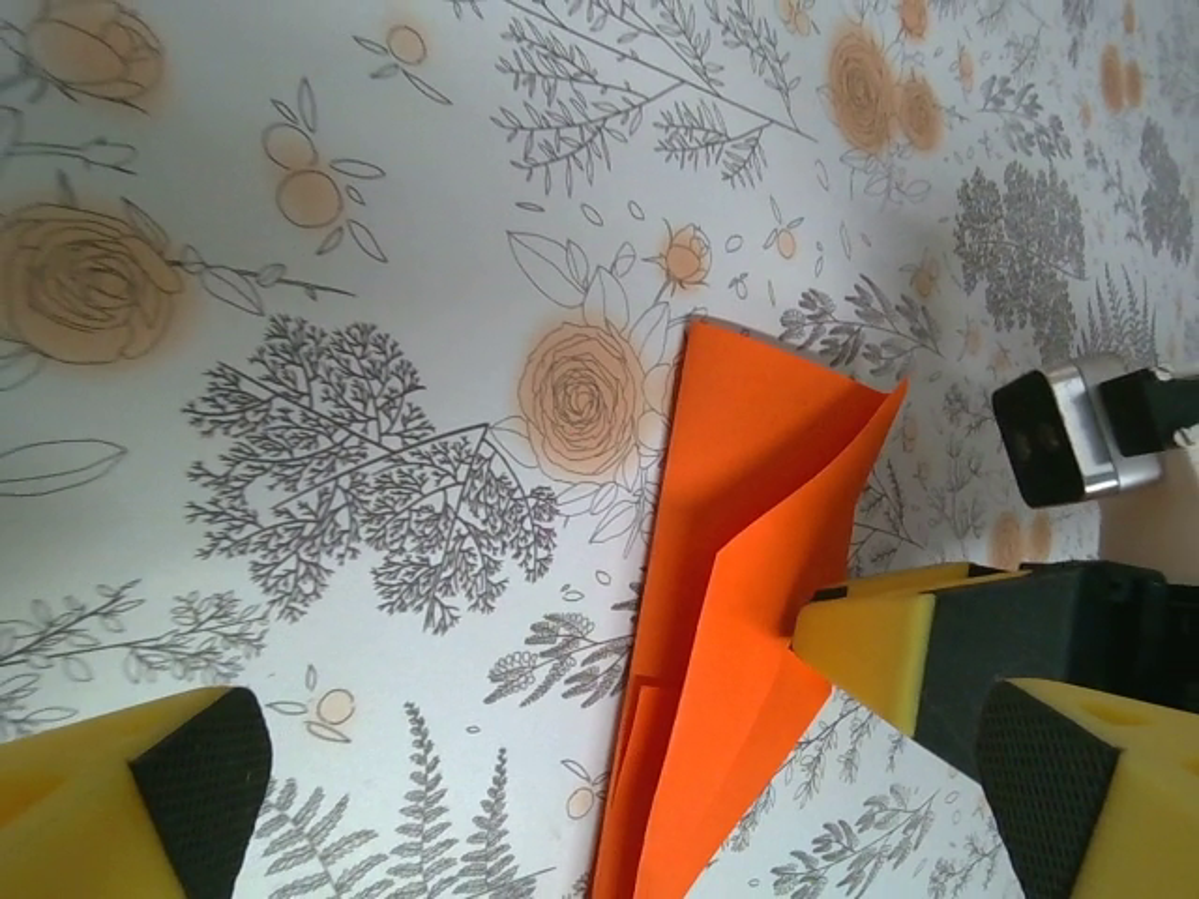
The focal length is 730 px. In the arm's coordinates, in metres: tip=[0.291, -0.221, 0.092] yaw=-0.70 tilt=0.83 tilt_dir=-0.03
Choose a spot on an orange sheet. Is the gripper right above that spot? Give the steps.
Orange sheet: at (776, 439)
Where the gripper would land: (378, 622)
Offset right in the image ≈ 0.124 m
Offset up in the image ≈ 0.040 m
Image right, in the arm's axes = (cos(yaw), sin(yaw)) = (cos(-0.70), sin(-0.70)) = (0.765, -0.644)
Image up, in the arm's axes = (-sin(yaw), cos(yaw)) = (0.644, 0.765)
Move = offset right × image right + offset up × image up = 0.124 × (0.765, -0.644) + 0.040 × (0.644, 0.765) = (0.121, -0.049) m
Target = tip + move = (0.291, -0.221) + (0.121, -0.049) = (0.412, -0.270) m
Length of the move = √(0.121² + (-0.049)²) = 0.131 m
Lined up (within 0.02 m)? 0.131 ≥ 0.02, so no
